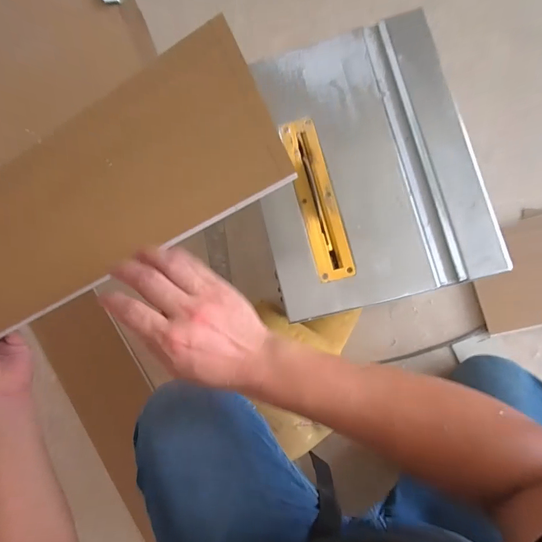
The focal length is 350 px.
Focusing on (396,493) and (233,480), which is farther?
(396,493)

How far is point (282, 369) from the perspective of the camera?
29.5 cm

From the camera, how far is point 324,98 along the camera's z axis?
1.811 feet

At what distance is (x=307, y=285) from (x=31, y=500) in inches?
16.32

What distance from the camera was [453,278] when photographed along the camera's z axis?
0.49 meters

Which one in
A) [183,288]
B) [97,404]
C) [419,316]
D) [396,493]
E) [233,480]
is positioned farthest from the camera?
[419,316]

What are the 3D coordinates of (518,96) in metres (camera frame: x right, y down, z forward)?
(0.512, -0.357, 0.822)

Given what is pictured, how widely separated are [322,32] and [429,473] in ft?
3.15

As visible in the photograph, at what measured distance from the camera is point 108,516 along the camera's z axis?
0.74m

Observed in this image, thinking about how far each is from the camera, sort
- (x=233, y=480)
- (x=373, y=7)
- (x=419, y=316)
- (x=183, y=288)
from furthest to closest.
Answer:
(x=373, y=7), (x=419, y=316), (x=233, y=480), (x=183, y=288)

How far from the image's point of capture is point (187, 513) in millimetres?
337

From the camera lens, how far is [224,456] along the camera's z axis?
1.145 ft

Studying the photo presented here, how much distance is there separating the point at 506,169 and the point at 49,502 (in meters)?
0.98

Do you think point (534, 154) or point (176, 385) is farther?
point (534, 154)

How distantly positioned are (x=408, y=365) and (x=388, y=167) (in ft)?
1.37

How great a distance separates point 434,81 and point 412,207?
0.18 metres

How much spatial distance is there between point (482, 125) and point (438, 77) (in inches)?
14.79

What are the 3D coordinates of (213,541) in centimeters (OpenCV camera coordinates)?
(-5.7, 26.8, 32.2)

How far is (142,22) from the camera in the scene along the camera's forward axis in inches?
37.01

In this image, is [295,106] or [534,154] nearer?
[295,106]

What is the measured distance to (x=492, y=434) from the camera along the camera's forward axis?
26.7 centimetres

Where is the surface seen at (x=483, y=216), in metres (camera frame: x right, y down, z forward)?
(0.280, -0.068, 0.504)

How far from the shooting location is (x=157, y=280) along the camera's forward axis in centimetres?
28.4
